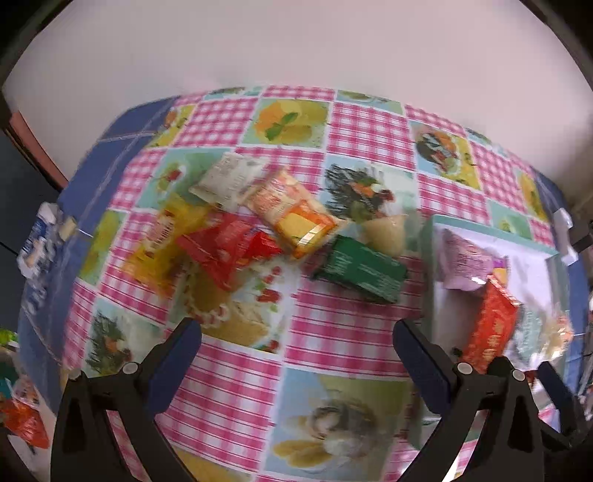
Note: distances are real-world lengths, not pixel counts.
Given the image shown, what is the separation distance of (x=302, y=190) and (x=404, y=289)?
0.445ft

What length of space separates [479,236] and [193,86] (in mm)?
566

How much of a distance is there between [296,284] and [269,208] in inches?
2.87

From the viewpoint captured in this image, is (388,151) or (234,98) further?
(234,98)

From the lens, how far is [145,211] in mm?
248

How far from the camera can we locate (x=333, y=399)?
166 millimetres

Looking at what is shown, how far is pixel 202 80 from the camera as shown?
1.098 ft

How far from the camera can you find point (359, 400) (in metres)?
0.16

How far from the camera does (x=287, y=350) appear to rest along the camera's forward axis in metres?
0.18

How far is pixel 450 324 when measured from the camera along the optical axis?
7.04 inches

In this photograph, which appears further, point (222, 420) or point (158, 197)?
point (158, 197)

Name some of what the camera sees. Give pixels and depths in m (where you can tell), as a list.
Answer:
- orange-yellow snack bag (289, 211): 0.194 m
- dark green flat packet (360, 269): 0.185 m
- pale white flat sachet (230, 178): 0.235 m
- clear yellow crinkly packet (163, 241)
- shiny red foil packet (226, 248): 0.167 m
- table (334, 334): 0.188 m

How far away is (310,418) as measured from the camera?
159 millimetres

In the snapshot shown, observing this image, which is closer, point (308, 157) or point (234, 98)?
point (308, 157)

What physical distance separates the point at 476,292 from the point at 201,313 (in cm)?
26.8

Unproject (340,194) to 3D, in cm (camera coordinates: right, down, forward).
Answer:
(5.0, -6.7, 24.2)

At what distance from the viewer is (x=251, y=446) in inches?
5.84

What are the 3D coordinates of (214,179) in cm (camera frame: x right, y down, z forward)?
(-9.2, -8.6, 23.7)
